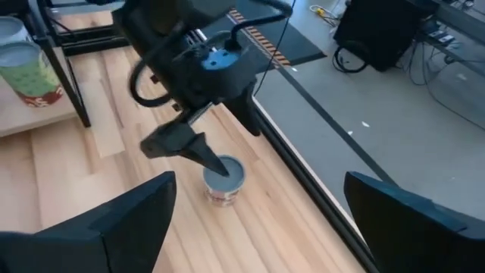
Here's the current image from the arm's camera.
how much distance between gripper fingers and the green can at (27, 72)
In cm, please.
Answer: 43cm
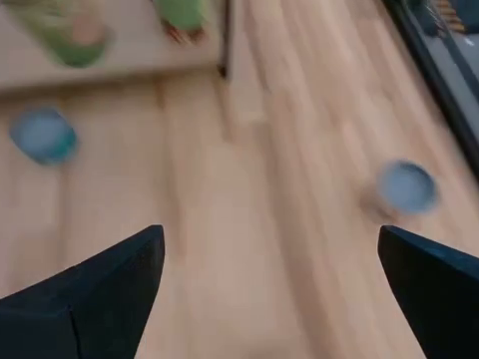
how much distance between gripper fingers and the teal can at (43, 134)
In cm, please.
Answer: 38cm
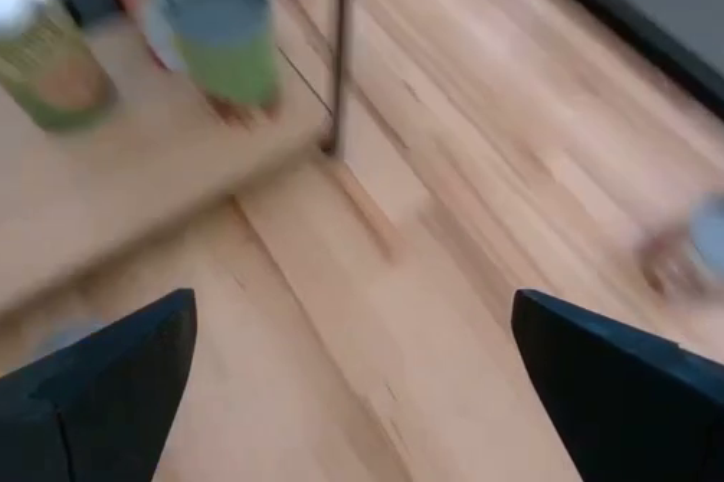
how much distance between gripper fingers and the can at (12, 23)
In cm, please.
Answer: 29cm
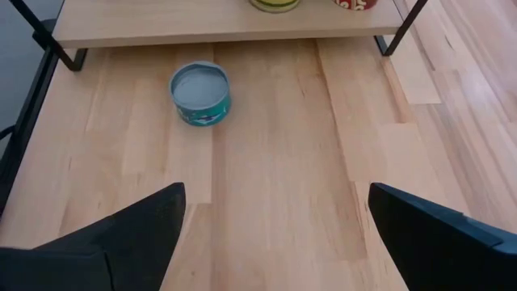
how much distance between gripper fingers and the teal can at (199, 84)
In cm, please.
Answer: 20cm
